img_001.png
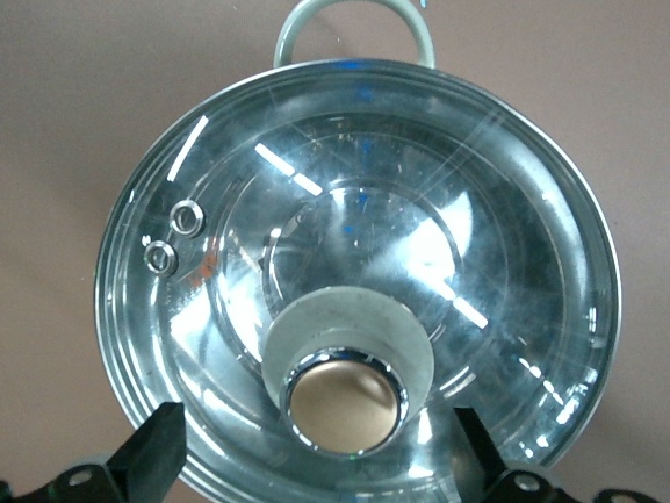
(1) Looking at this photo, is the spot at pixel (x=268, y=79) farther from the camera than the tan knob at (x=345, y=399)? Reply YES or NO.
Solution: YES
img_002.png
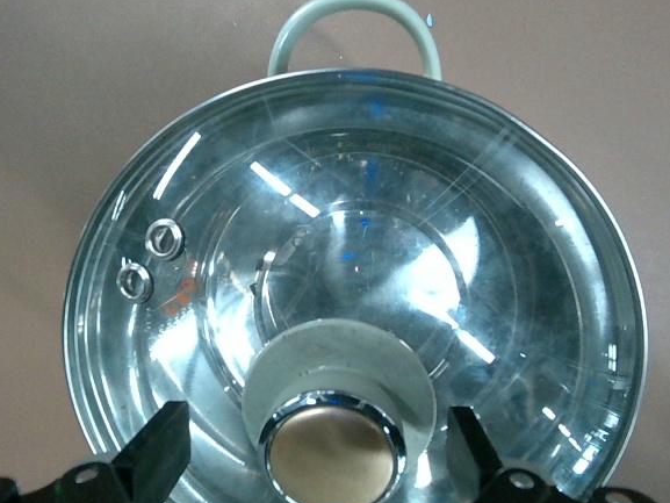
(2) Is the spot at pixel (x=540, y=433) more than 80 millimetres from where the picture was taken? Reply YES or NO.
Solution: YES
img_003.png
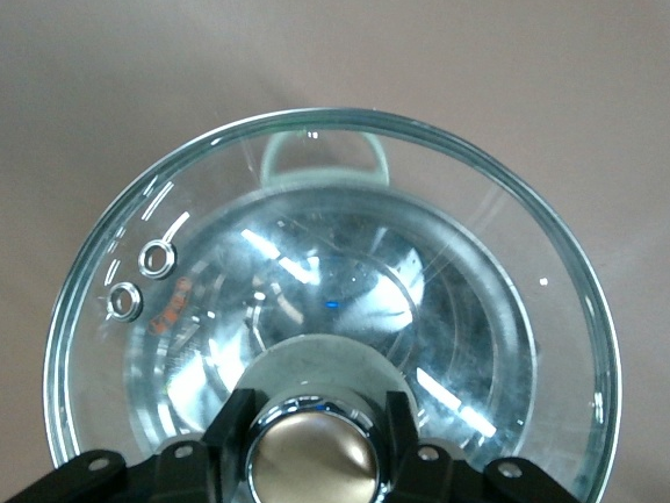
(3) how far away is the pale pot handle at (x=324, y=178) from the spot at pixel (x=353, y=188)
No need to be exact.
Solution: 12 millimetres
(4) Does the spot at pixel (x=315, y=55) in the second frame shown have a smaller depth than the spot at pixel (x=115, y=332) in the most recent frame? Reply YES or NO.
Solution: NO
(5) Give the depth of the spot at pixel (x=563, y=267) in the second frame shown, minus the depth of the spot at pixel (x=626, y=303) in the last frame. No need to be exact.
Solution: -206 millimetres
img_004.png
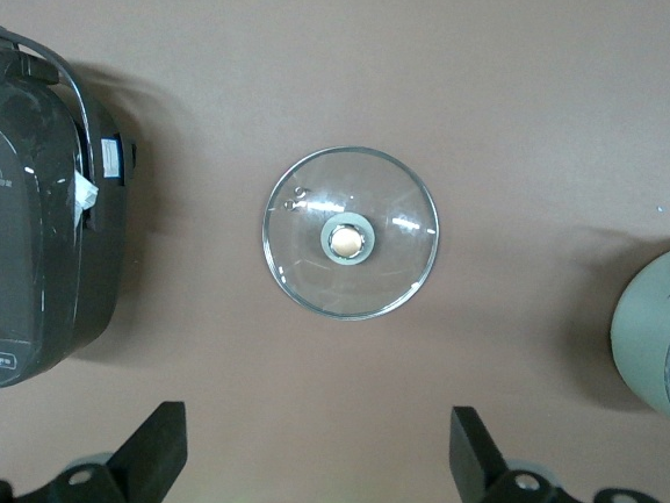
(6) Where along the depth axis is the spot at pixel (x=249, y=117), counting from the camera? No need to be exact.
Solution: 603 millimetres
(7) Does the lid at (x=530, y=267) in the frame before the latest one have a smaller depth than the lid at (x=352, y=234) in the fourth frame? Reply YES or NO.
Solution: YES
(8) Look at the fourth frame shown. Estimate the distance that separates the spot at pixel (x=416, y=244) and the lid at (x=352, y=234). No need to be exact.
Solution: 98 millimetres
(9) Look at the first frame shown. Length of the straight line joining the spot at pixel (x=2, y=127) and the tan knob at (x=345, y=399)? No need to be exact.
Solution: 340 millimetres
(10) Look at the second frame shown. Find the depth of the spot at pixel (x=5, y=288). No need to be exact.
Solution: 344 millimetres
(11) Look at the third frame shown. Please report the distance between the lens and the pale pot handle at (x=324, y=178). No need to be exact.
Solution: 182 millimetres
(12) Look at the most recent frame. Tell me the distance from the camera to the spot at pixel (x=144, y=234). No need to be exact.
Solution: 641 millimetres
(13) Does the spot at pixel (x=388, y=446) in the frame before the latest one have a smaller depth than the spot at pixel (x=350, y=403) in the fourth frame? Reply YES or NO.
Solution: YES
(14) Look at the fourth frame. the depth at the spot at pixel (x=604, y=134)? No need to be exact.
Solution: 579 millimetres
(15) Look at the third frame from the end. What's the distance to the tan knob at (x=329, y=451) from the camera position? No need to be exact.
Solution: 133 millimetres
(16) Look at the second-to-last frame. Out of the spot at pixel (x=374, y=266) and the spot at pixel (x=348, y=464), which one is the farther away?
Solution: The spot at pixel (x=374, y=266)
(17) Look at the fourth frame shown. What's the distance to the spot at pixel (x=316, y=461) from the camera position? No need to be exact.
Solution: 688 millimetres
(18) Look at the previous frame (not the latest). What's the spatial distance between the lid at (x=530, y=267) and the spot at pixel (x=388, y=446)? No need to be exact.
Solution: 124 millimetres
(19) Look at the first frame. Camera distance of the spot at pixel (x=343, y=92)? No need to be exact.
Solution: 186 millimetres
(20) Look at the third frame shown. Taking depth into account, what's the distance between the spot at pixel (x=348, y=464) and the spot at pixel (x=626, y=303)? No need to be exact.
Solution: 358 millimetres
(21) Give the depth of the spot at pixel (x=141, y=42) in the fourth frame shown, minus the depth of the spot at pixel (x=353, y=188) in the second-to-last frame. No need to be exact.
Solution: 412 millimetres
